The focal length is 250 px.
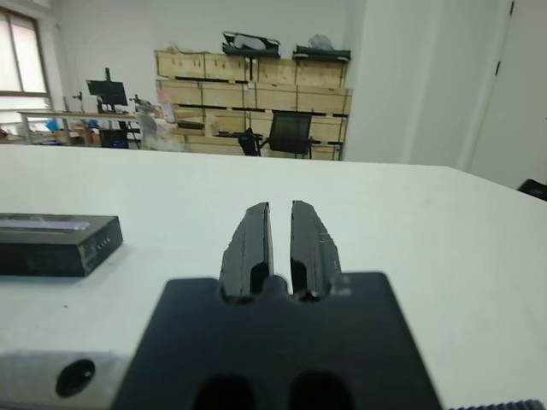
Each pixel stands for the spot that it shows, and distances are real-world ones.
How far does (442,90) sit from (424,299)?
9.979ft

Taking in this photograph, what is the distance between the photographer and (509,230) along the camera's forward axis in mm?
315

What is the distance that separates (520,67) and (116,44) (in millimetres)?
4437

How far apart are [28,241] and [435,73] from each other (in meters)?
3.162

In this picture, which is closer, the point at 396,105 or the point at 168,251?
the point at 168,251

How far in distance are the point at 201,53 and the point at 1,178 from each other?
2.945 metres

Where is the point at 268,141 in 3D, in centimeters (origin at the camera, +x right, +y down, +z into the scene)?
(-14.5, -83.3, 271.1)

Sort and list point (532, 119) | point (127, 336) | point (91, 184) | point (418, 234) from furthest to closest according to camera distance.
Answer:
point (532, 119) > point (91, 184) > point (418, 234) > point (127, 336)

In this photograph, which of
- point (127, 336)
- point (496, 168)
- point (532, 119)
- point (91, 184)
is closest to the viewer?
point (127, 336)

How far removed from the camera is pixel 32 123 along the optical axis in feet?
11.256

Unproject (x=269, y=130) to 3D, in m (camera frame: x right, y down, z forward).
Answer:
(-0.146, -1.025, 2.919)

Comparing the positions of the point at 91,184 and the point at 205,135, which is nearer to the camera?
the point at 91,184

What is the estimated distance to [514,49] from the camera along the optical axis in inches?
83.18

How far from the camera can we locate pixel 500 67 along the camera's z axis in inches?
89.71

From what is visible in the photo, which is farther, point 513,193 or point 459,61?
point 459,61

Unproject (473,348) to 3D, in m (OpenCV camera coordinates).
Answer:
(0.107, 0.072, 0.140)

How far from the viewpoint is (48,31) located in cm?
330.1

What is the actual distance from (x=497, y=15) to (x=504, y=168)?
1.421m

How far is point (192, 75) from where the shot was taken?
9.262ft

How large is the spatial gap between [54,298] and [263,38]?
10.396 ft

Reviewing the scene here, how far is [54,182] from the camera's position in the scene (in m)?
0.402

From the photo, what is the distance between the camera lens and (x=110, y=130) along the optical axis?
3.434m

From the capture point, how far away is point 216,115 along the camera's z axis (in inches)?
115.25
